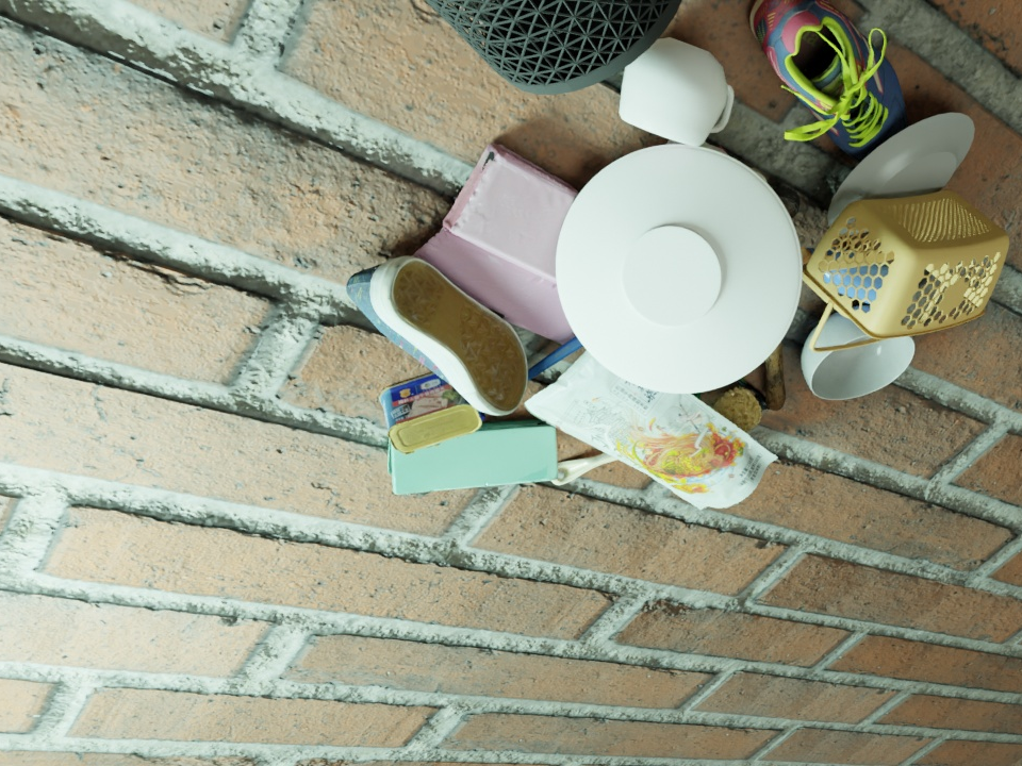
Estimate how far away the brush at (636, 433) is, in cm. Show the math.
Opposite edges: (550, 384), (754, 489)
True size across the line of sight ≈ 28.0 cm
Size in pixels = √((754 − 550)² + (489 − 384)²) = 229 px
Focal length ≈ 980 px
Depth = focal length × true size ÷ size in pixels = 980 × 28.0 ÷ 229 = 119.8 cm
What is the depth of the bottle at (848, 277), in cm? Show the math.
Opposite edges: (804, 261), (893, 261)
True size across the line of sight ≈ 9.9 cm
Size in pixels = 893 − 804 = 89 px
Depth = focal length × true size ÷ size in pixels = 980 × 9.9 ÷ 89 = 109.0 cm
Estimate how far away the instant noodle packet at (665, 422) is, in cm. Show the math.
Opposite edges: (526, 401), (752, 490)
True size across the line of sight ≈ 27.7 cm
Size in pixels = √((752 − 526)² + (490 − 401)²) = 243 px
Depth = focal length × true size ÷ size in pixels = 980 × 27.7 ÷ 243 = 111.7 cm
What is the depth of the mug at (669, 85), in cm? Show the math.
Opposite edges: (623, 72), (731, 113)
True size across the line of sight ≈ 10.0 cm
Size in pixels = √((731 − 623)² + (113 − 72)²) = 116 px
Depth = focal length × true size ÷ size in pixels = 980 × 10.0 ÷ 116 = 84.5 cm
